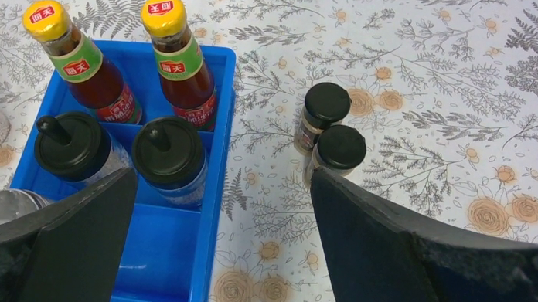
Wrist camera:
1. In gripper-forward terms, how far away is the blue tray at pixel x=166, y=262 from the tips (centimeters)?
4.0
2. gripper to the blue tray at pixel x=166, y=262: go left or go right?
left
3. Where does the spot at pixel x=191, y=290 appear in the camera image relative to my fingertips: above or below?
below
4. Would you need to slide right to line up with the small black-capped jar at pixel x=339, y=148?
yes
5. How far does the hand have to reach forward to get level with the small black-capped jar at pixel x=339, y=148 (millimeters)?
90
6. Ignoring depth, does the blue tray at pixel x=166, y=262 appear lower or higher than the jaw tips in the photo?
lower
